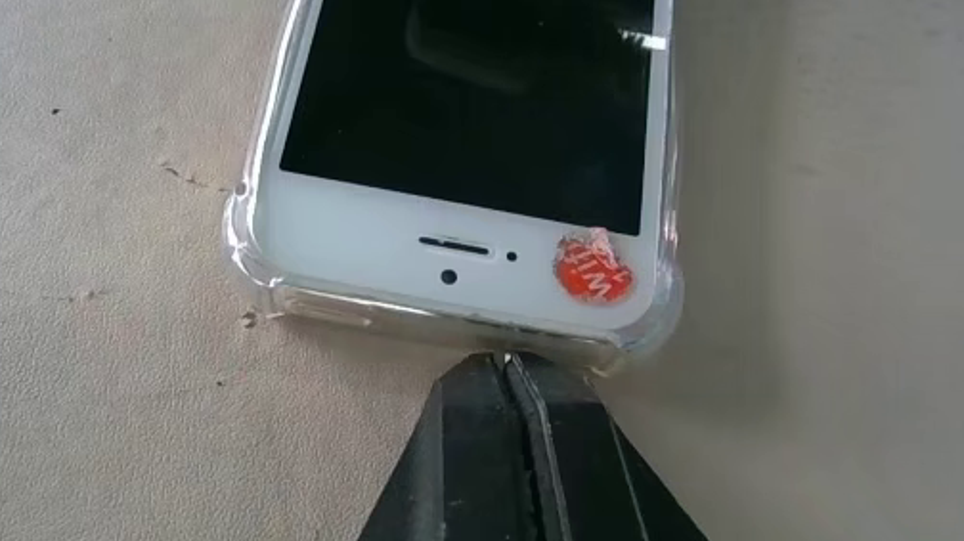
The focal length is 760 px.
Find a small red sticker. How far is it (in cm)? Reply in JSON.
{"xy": [593, 270], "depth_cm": 10.1}
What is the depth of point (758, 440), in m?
0.100
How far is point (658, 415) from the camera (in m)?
0.100
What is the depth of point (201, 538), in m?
0.090
